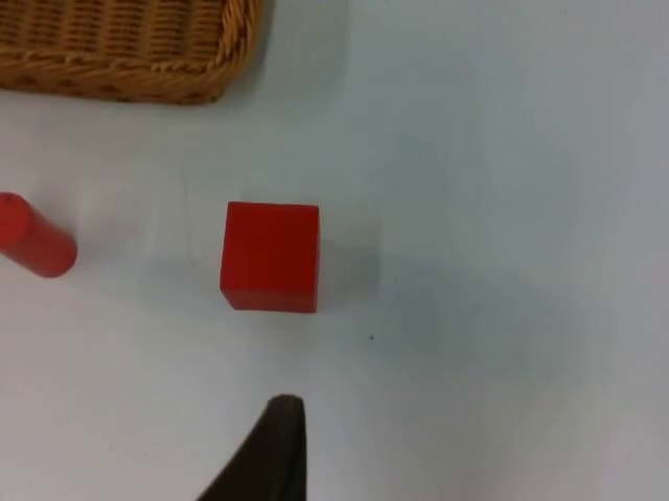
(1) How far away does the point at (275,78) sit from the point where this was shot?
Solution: 41.2 centimetres
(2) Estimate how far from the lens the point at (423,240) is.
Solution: 38.0 centimetres
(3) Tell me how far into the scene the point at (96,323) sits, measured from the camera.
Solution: 36.3 centimetres
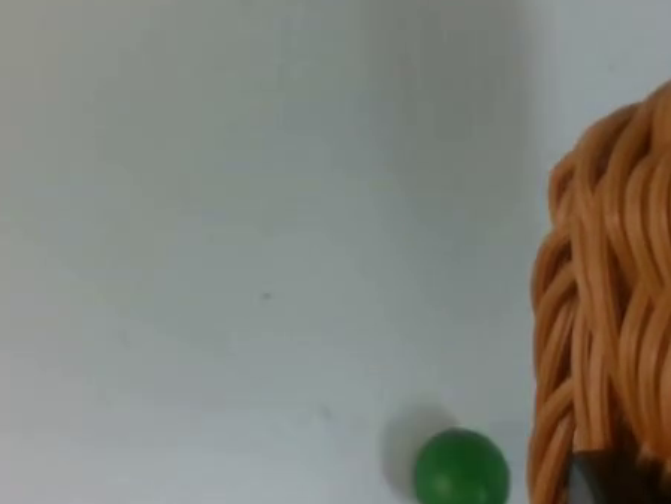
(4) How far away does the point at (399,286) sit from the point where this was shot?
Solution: 44.4 centimetres
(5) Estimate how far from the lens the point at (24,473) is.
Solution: 36.3 centimetres
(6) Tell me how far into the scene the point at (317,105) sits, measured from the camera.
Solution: 43.0 centimetres
